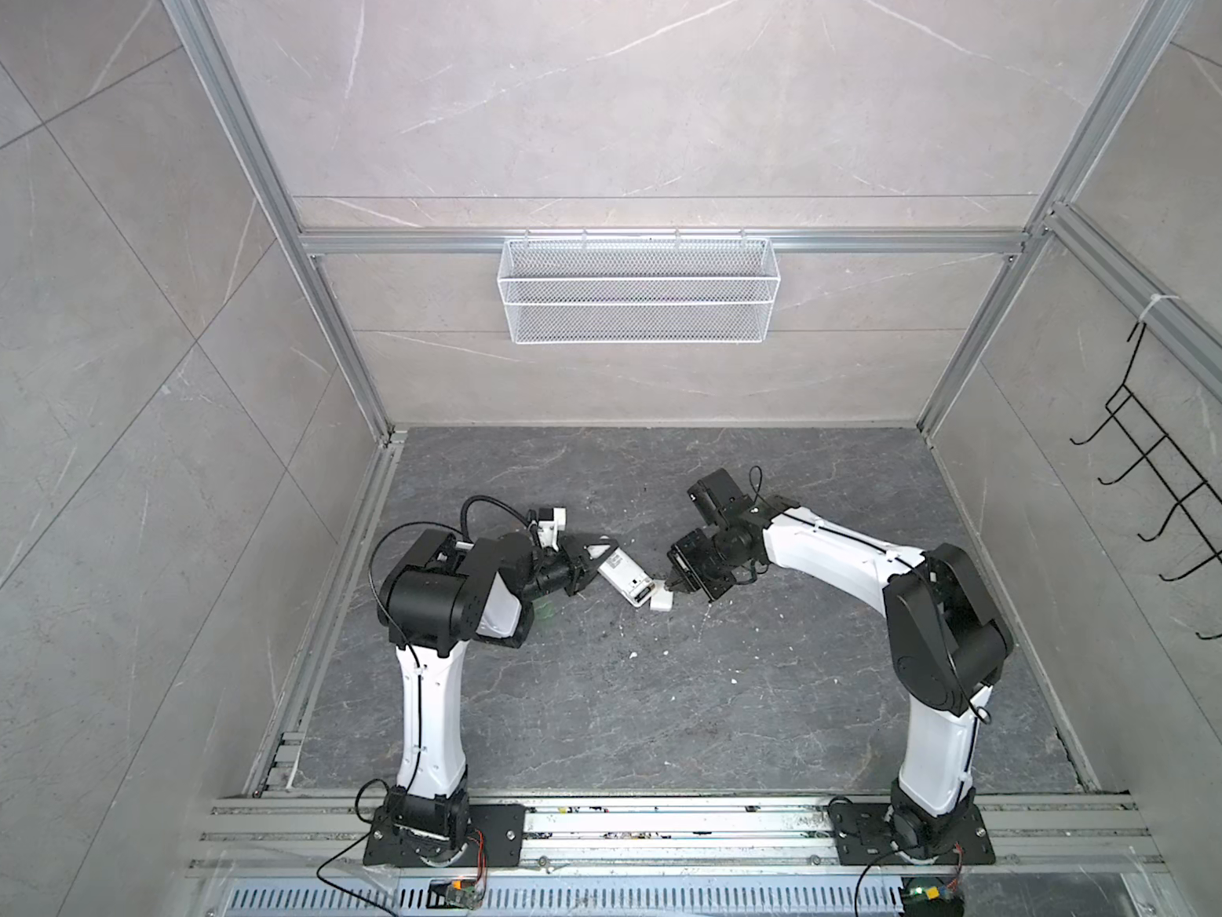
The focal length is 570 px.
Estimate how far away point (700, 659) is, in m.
0.908
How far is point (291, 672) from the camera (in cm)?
94.7
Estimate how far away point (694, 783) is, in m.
0.797
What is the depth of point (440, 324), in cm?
106.8
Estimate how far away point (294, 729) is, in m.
0.861
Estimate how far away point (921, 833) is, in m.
0.651
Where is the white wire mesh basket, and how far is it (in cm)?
(544, 300), 95.5 cm
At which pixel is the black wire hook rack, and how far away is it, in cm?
(1171, 468), 73.0 cm
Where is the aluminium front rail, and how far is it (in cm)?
(1041, 833), 76.6 cm
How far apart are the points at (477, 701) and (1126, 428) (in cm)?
100.1
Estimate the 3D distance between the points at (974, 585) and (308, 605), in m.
1.014
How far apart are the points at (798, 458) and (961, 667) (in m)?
0.709
